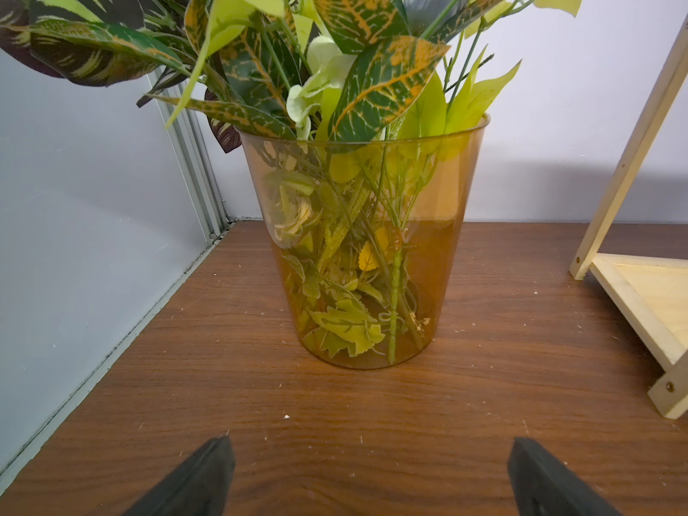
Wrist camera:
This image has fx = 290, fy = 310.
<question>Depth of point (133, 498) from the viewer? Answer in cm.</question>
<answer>Roughly 18.0cm.</answer>
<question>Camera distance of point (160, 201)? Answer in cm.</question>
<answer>Depth: 39.9cm.</answer>
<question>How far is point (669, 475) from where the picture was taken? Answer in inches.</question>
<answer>About 6.2in from the camera.</answer>
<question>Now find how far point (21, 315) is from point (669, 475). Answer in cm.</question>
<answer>Around 46.7cm.</answer>
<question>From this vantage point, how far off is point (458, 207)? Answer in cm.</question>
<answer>That's 19.0cm.</answer>
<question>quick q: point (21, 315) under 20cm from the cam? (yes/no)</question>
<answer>No</answer>
